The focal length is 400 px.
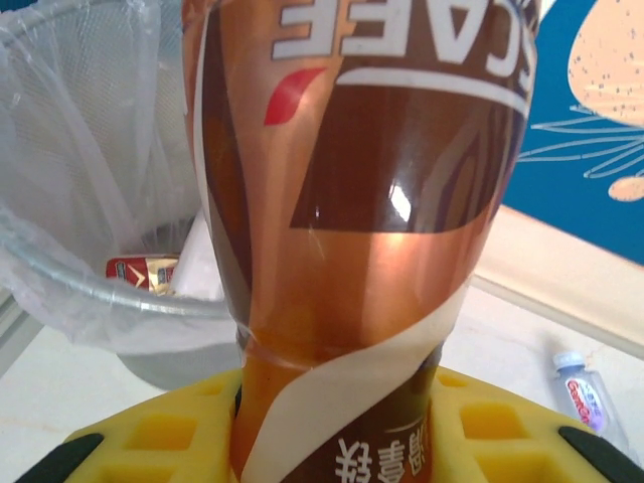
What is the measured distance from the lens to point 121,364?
15.65 inches

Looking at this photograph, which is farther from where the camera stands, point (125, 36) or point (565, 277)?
point (565, 277)

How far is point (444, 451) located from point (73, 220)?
337 mm

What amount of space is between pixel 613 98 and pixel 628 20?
6.7 cm

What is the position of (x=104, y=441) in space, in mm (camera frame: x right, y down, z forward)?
(-34, 31, 61)

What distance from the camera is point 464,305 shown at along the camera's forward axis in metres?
0.55

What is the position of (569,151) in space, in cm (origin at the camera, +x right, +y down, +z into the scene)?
(25.9, -9.4, 41.2)

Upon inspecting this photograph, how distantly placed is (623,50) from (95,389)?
56.6 centimetres

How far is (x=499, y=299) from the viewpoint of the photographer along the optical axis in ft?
1.88

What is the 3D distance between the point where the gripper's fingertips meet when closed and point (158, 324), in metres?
0.11

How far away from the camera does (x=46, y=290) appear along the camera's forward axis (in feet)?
0.56

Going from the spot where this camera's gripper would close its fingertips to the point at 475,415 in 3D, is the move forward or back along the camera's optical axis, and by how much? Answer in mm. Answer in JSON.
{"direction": "back", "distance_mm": 23}

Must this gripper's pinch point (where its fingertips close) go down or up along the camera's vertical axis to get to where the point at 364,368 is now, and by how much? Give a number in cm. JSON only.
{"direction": "up", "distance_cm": 1.7}

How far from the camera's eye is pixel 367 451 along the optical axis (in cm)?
5.7

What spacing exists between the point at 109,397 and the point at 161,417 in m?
0.38

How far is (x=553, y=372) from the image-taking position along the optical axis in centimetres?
52.4

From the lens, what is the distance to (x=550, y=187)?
1.480 feet

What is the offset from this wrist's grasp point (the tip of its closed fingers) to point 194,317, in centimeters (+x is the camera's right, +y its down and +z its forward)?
(-5.6, -0.2, 7.5)

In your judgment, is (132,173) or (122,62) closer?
(122,62)

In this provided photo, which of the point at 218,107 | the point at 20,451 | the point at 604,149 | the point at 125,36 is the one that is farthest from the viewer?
the point at 604,149

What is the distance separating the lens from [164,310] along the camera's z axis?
0.533 ft

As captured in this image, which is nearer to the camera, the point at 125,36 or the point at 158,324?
the point at 158,324

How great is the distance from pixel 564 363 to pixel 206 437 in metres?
0.56

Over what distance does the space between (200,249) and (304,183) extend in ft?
1.07

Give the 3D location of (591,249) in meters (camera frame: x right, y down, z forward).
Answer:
(0.343, 0.010, 0.501)

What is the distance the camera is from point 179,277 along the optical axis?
0.36 metres

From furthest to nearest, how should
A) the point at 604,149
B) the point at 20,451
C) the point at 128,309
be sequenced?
the point at 604,149
the point at 20,451
the point at 128,309
